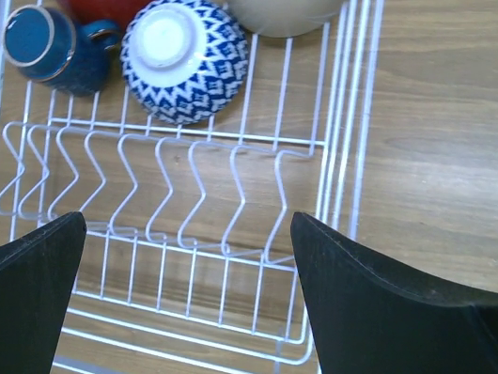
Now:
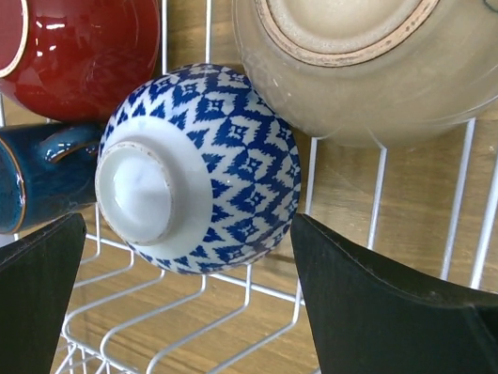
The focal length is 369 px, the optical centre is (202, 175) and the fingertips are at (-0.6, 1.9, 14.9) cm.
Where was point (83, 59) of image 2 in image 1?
out of view
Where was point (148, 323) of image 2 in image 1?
[132, 202]
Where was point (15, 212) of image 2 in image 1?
[58, 66]
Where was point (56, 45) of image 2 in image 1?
out of view
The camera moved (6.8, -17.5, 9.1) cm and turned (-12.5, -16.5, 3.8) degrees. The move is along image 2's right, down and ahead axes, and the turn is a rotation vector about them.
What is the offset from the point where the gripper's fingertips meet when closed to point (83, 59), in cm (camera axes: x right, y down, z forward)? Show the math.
In image 1: out of view, so can't triangulate
Depth ≈ 18.9 cm
Right of the camera = (x - centre x) * depth / focal length = (83 - 202) * 18.9 / 369 = -6.1 cm
Down from the camera = (y - centre y) * depth / focal length = (59 - 175) * 18.9 / 369 = -5.9 cm
From the fingertips = (right, down, depth) - fingertips = (-6.1, -5.9, 18.9) - (-0.6, 1.9, 14.9) = (-5.5, -7.8, 4.0) cm
Would closing now pinch that exact spot? no
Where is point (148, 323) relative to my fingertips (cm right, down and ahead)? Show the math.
In image 1: (132, 202)
Lens distortion: small
Corrected for the turn = (132, 202) rotated by (12.5, 16.5, -3.8) degrees = (239, 122)
Disparity in y = 122 - 323 = -201 px
Pixels from centre = 122 - 175 = -53 px
Depth = (focal length * move down - pixels from centre * move ahead) / disparity = (369 * (-17.5) - (-53) * 9.1) / (-201) = (-6457.5 - (-482.3)) / (-201) = -5975.2 / (-201) = 29.7 cm
Right of the camera = (x - centre x) * depth / focal length = (148 - 202) * 29.7 / 369 = -4.3 cm
Down from the camera = (y - centre y) * depth / focal length = (323 - 175) * 29.7 / 369 = 11.9 cm
From the fingertips = (right, down, depth) - fingertips = (-4.3, 11.9, 29.7) - (-0.6, 1.9, 14.9) = (-3.7, 10.0, 14.8) cm
Would closing now pinch that exact spot? no
